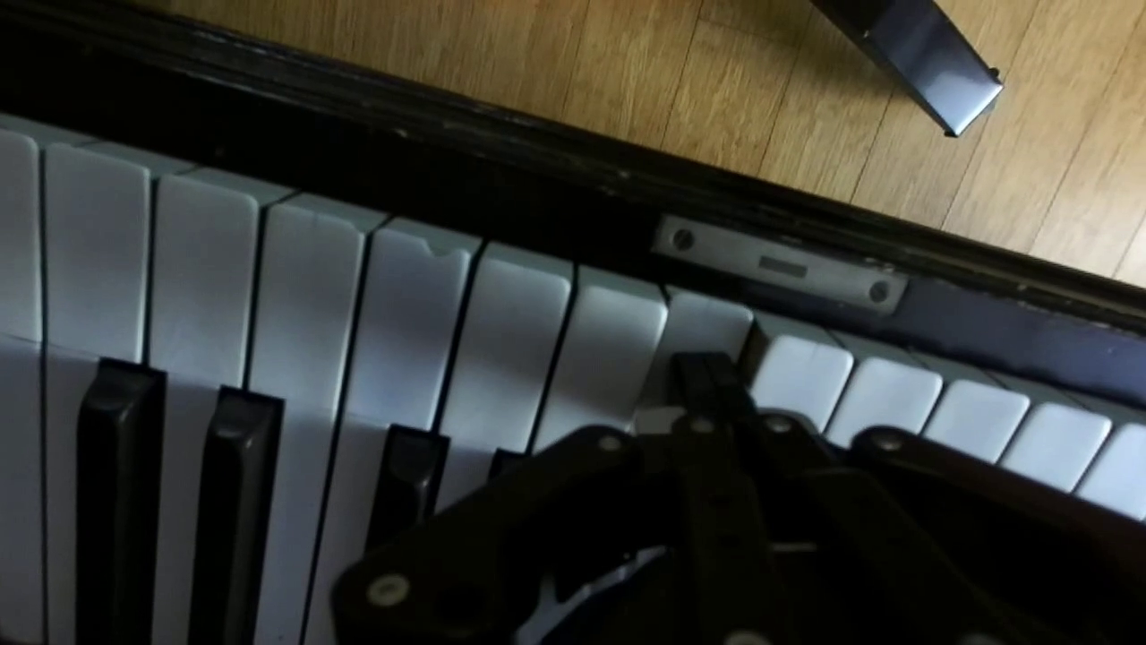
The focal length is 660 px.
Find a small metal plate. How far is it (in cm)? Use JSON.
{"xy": [705, 245], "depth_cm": 17.0}
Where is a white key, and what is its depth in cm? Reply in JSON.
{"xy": [523, 280], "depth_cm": 15.1}
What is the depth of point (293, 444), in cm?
16.4
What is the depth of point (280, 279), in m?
0.15
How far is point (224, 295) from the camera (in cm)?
15.1
